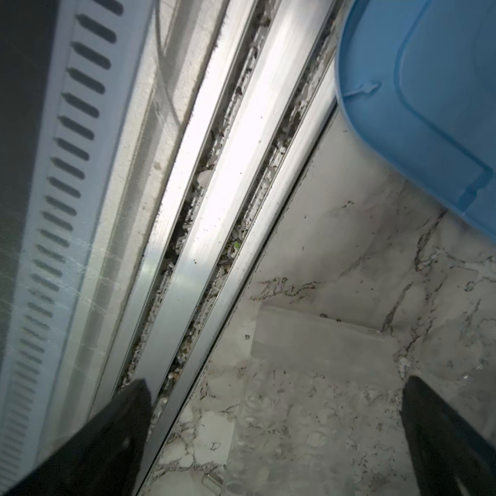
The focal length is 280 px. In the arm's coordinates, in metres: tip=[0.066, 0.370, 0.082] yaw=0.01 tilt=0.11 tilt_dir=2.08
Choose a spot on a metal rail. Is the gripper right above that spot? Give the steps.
Metal rail: pixel (230, 180)
Going straight down, the gripper lands at: (275, 283)
Offset right in the picture ≈ -0.023 m
Offset up in the picture ≈ 0.055 m
Picture right, in the arm's axes = (cos(yaw), sin(yaw)) = (cos(0.01), sin(0.01)) = (1.000, 0.010)
Picture up, in the arm's axes = (-sin(yaw), cos(yaw)) = (-0.010, 1.000)
Move = offset right * picture right + offset up * picture up = -0.023 * (1.000, 0.010) + 0.055 * (-0.010, 1.000) = (-0.024, 0.055) m
New position = tip + move = (0.066, 0.370) + (-0.024, 0.055) = (0.042, 0.425) m
Distance to move = sqrt((-0.024)^2 + 0.055^2) = 0.060 m
Lined up (within 0.02 m)? 0.060 >= 0.02, so no
